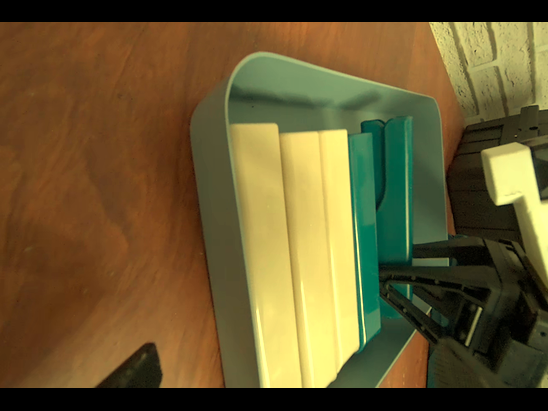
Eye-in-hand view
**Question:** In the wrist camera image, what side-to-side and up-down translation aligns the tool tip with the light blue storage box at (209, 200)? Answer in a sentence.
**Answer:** To center the light blue storage box at (209, 200) on the tool axis, the gripper moves 41 mm to the left and 27 mm up.

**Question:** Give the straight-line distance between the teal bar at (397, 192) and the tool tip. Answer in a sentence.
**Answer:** Measured at the fingertips, my distance to the teal bar at (397, 192) is 160 mm.

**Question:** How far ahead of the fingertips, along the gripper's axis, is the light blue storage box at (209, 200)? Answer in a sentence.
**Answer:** The approach-axis offset between the TCP and the light blue storage box at (209, 200) is 46 mm.

